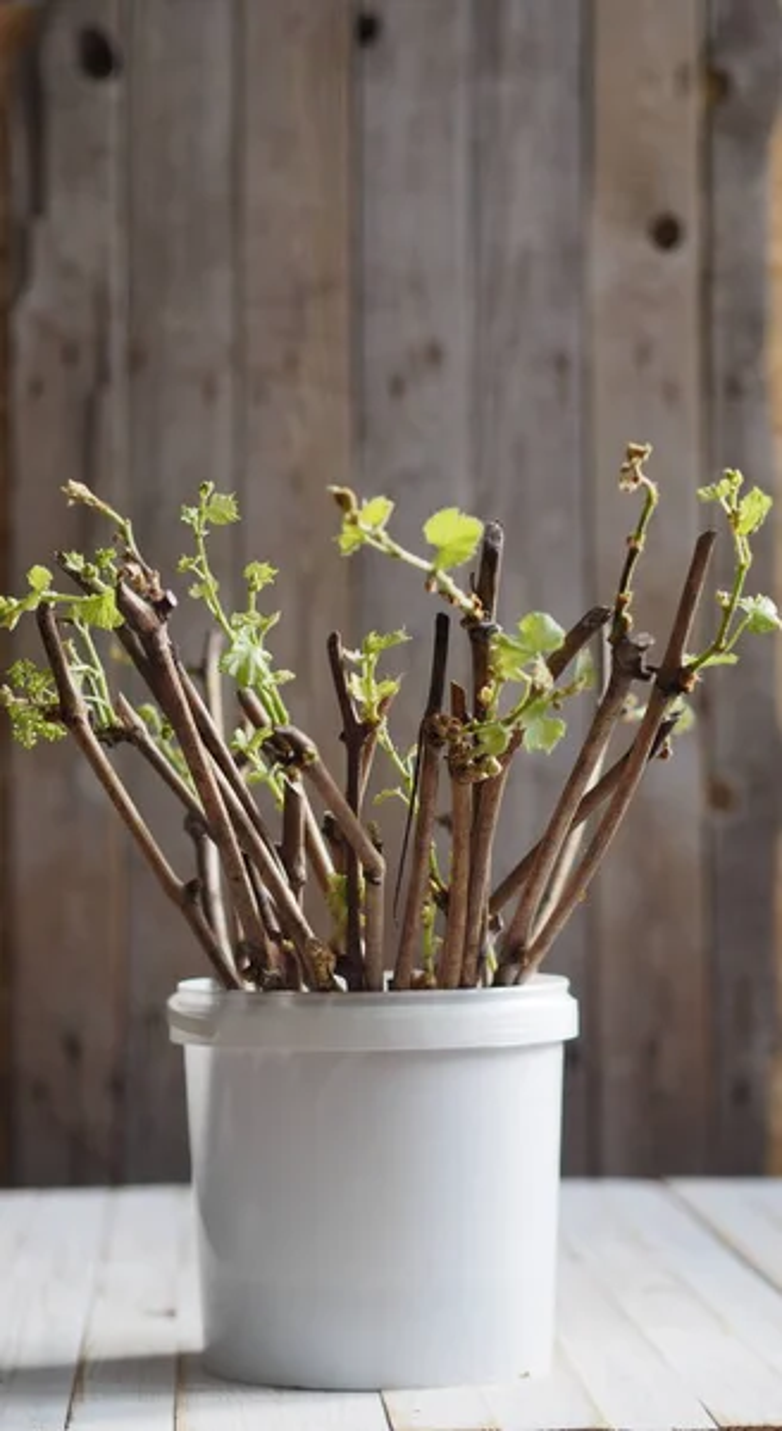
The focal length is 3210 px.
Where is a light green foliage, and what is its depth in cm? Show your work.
Position in the image: (244, 621)
Edge pixels: (199, 490), (280, 723)
Size in the image = √((280 − 199)² + (723 − 490)²) = 247 px
Physical size ≈ 12.0 cm
Distance = focal length × physical size / size in the image = 3210 × 12.0 / 247 = 156.0 cm
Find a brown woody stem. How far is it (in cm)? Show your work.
Position in the image: (635, 757)
Edge pixels: (520, 981), (711, 533)
Size in the image = √((711 − 520)² + (981 − 533)²) = 487 px
Physical size ≈ 23.8 cm
Distance = focal length × physical size / size in the image = 3210 × 23.8 / 487 = 156.9 cm
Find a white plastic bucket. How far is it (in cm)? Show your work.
Position in the image: (375, 1181)
Edge pixels: (365, 995), (385, 1386)
Size in the image = √((385 − 365)² + (1386 − 995)²) = 392 px
Physical size ≈ 19.2 cm
Distance = focal length × physical size / size in the image = 3210 × 19.2 / 392 = 157.2 cm
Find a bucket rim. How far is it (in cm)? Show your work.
Position in the image: (373, 1017)
Edge pixels: (168, 1017), (573, 1017)
Size in the image = 573 − 168 = 405 px
Physical size ≈ 19.8 cm
Distance = focal length × physical size / size in the image = 3210 × 19.8 / 405 = 156.9 cm
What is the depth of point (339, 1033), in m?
1.563
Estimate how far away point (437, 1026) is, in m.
1.562
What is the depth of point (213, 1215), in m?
1.608
